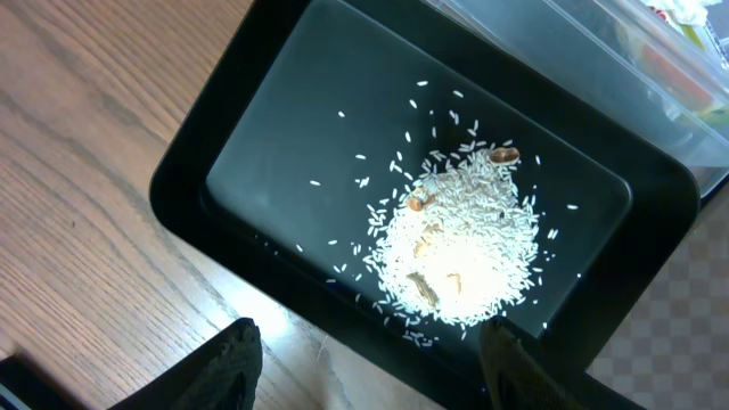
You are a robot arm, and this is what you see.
The distance between the camera and the black tray near (236, 201) comes out to 0.253 metres.
To center on the black tray near (236, 201), the arm must translate left.
